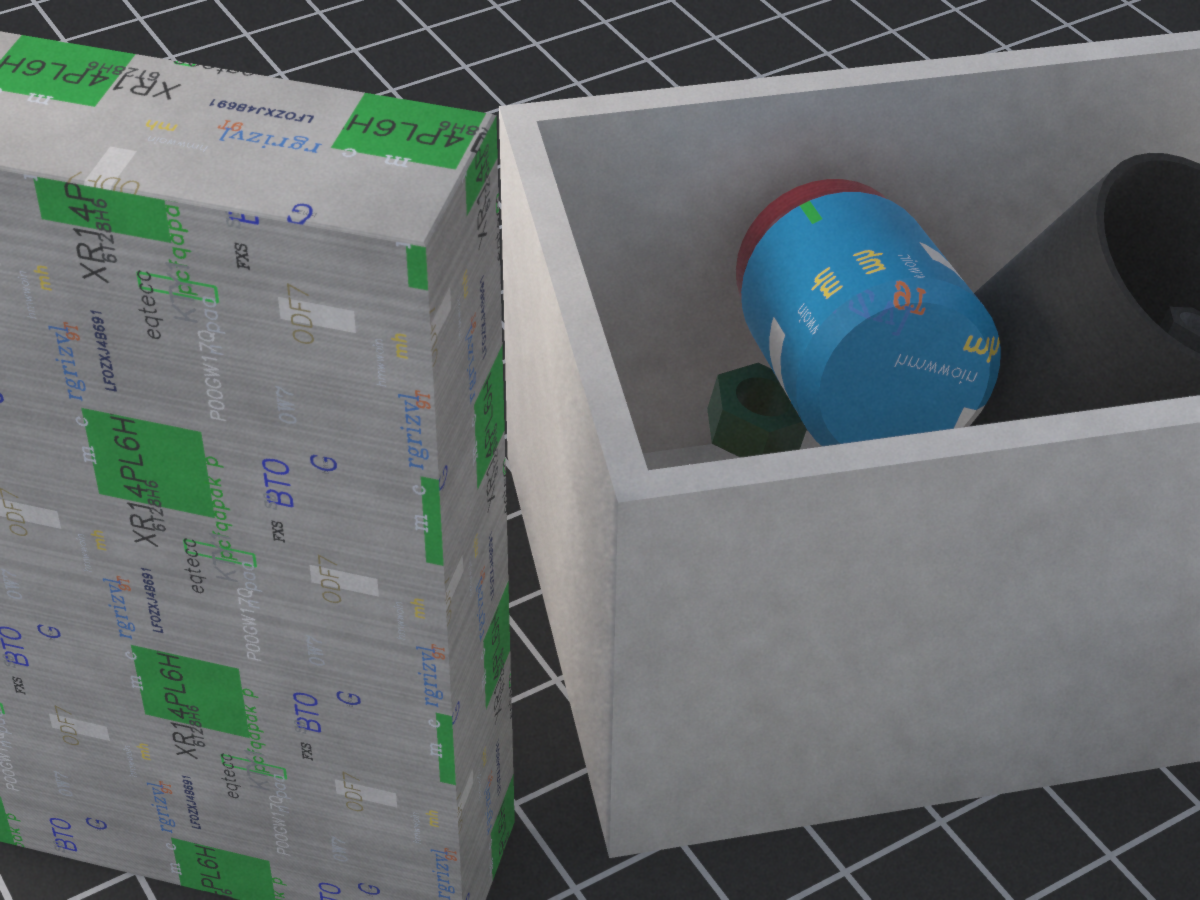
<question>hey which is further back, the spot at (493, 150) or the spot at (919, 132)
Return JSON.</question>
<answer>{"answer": "spot at (919, 132)"}</answer>
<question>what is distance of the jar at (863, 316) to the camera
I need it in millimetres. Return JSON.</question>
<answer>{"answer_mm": 695}</answer>
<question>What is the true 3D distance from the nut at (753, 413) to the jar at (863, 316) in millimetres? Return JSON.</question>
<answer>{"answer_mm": 77}</answer>
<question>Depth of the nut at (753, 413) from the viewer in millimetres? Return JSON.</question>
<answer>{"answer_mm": 758}</answer>
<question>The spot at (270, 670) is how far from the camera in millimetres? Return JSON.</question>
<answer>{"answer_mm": 625}</answer>
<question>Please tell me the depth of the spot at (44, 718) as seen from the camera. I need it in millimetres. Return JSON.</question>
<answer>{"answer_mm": 674}</answer>
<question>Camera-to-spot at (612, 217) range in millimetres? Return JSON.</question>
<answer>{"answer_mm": 784}</answer>
